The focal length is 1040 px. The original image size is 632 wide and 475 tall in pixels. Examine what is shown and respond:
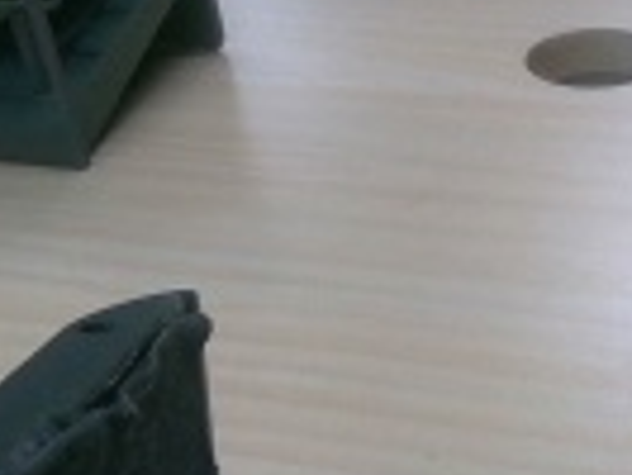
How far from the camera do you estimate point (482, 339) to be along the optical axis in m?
0.241

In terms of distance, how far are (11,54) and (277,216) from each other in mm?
125

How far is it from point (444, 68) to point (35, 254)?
0.152 m

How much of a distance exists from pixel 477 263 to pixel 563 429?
0.066 meters

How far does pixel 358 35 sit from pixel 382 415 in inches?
8.49

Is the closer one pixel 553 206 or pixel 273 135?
pixel 553 206

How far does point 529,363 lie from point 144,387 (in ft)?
0.524

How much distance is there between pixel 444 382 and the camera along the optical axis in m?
0.230

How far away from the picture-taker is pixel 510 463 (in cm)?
20.6

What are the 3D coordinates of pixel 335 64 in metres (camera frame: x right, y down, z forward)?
(0.009, -0.063, 0.387)

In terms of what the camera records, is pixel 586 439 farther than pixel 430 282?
No

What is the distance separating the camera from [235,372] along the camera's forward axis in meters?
0.246

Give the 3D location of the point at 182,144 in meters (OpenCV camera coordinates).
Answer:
(-0.041, -0.030, 0.350)

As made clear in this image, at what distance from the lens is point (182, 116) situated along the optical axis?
1.202 feet

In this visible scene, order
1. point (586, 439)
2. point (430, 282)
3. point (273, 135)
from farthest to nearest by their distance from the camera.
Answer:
point (273, 135) > point (430, 282) > point (586, 439)

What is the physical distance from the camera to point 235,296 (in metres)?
0.272

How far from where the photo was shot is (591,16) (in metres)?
0.391

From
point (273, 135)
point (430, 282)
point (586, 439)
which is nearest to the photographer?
point (586, 439)

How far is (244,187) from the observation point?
320 millimetres

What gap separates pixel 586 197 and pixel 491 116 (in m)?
0.059

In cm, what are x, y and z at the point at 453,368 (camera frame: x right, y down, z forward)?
(3.2, 3.0, 23.4)

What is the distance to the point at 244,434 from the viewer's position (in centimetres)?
22.8

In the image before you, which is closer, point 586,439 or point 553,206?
point 586,439
